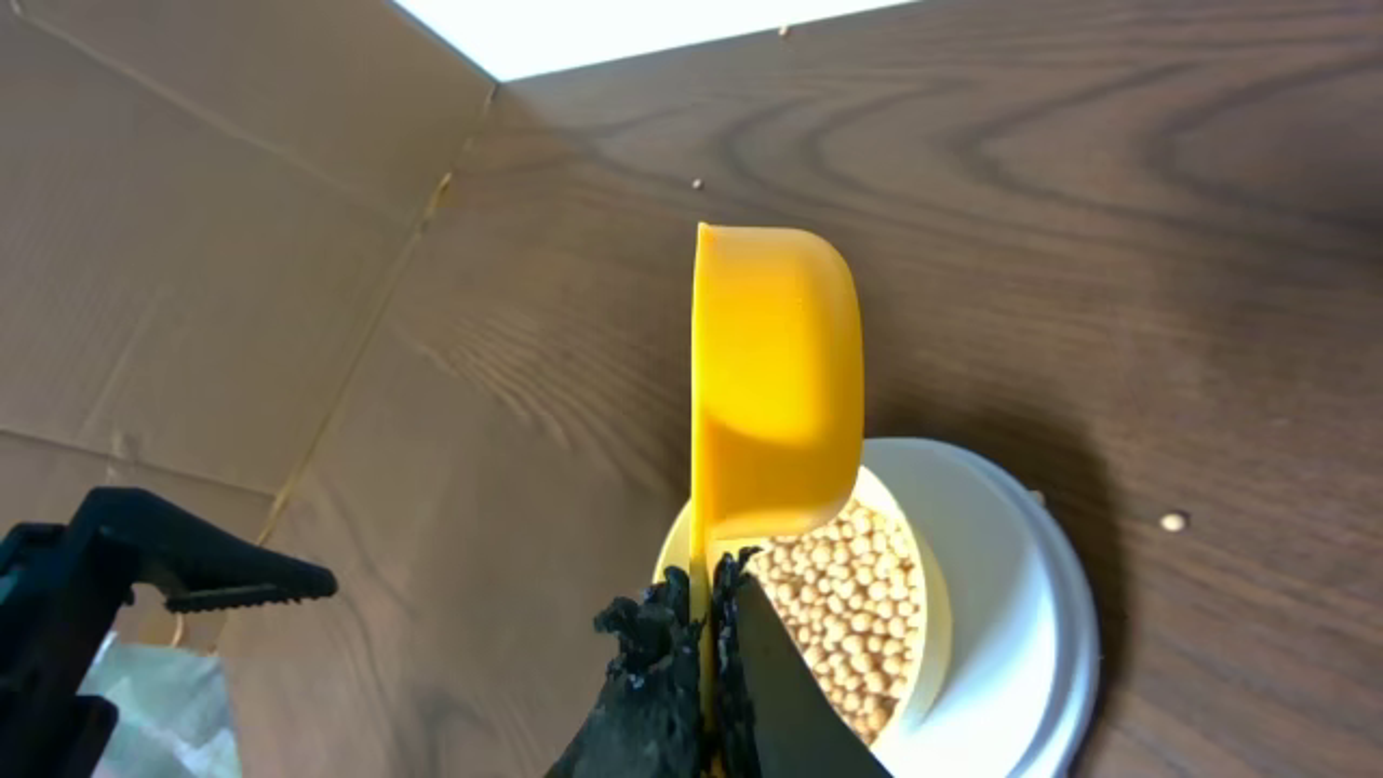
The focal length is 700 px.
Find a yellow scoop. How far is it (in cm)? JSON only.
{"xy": [774, 310], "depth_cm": 10.4}
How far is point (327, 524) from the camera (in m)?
0.77
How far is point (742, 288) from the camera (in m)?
0.11
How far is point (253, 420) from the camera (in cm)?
85.3
